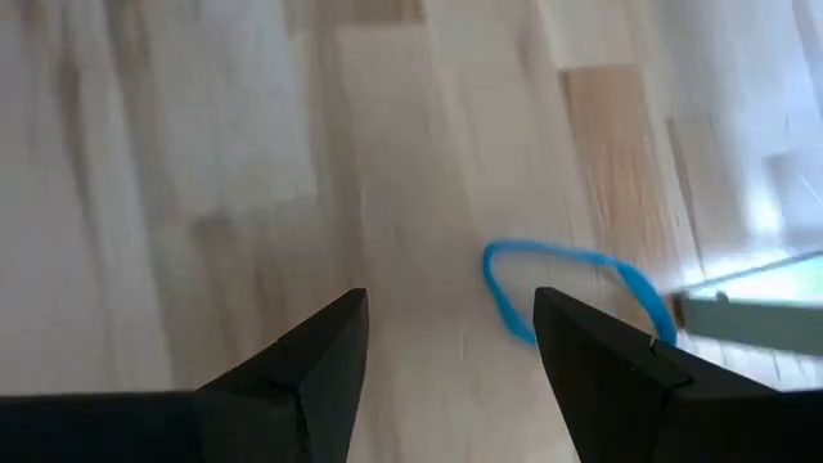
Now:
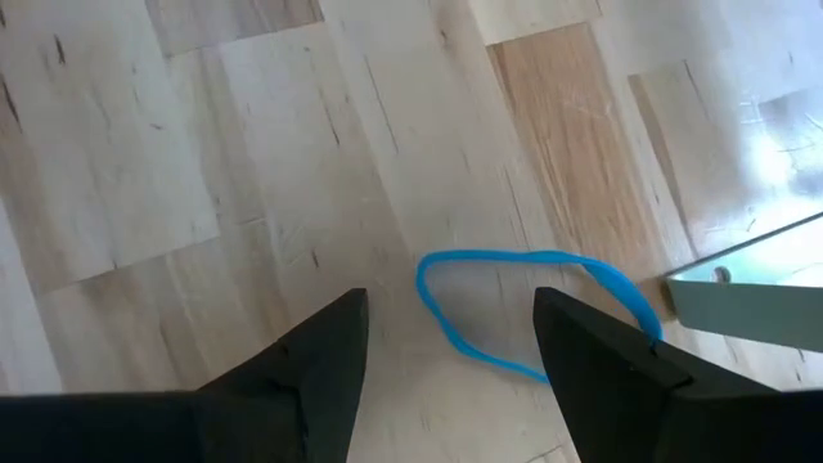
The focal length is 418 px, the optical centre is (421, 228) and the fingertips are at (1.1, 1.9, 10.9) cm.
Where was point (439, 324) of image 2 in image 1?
[496, 305]
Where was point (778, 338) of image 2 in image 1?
[774, 347]
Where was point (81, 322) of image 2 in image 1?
[185, 259]
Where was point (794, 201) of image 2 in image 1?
[781, 241]
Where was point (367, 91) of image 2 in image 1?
[455, 92]
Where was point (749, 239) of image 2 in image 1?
[746, 268]
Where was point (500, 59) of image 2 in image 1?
[567, 85]
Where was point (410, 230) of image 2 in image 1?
[481, 219]
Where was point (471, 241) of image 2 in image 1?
[529, 236]
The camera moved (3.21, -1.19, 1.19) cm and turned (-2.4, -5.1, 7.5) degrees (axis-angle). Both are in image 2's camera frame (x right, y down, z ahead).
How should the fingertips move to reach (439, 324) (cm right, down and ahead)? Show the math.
Match in image 1: (496, 305)
Lens distortion: small
With the camera's turn undone = (496, 305) rotated by (2.4, 5.1, -7.5) degrees = (543, 275)
Disparity in x = 543 - 439 = 104 px
Pixels from centre = 543 - 421 = 122 px
Depth = (focal length * move right - pixels from centre * move ahead) / disparity = (418 * 3.21 - 122 * 1.19) / 104 = (1341.78 - 145.18) / 104 = 1196.6 / 104 = 11.5 cm
Right of the camera = (x - centre x) * depth / focal length = (439 - 421) * 11.5 / 418 = 0.5 cm
Down from the camera = (y - centre y) * depth / focal length = (324 - 228) * 11.5 / 418 = 2.6 cm
Offset = (right, down, depth) - fingertips = (0.5, 2.6, 11.5) - (1.1, 1.9, 10.9) = (-0.6, 0.7, 0.6) cm
Between the fingers? yes
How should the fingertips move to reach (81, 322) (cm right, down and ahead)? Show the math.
Match in image 1: (185, 259)
Lens distortion: small
With the camera's turn undone = (185, 259) rotated by (2.4, 5.1, -7.5) degrees = (237, 267)
Disparity in x = 237 - 81 = 156 px
Pixels from centre = 237 - 421 = -184 px
Depth = (focal length * move right - pixels from centre * move ahead) / disparity = (418 * 3.21 - (-184) * 1.19) / 156 = (1341.78 - (-218.96)) / 156 = 1560.74 / 156 = 10.0 cm
Right of the camera ~ -8.3 cm
Down from the camera ~ 2.3 cm
Offset = (right, down, depth) - fingertips = (-8.3, 2.3, 10.0) - (1.1, 1.9, 10.9) = (-9.4, 0.4, -0.9) cm
Between the fingers? no
